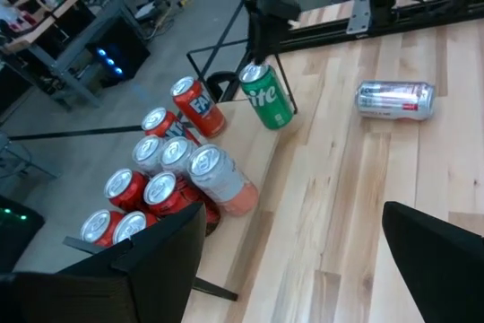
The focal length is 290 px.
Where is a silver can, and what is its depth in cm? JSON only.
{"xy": [387, 100], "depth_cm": 49.7}
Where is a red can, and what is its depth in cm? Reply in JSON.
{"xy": [198, 108], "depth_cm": 56.7}
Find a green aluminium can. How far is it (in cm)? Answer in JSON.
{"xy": [262, 88], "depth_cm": 50.0}
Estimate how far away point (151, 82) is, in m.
2.810
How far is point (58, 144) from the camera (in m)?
2.882
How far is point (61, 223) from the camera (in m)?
2.136
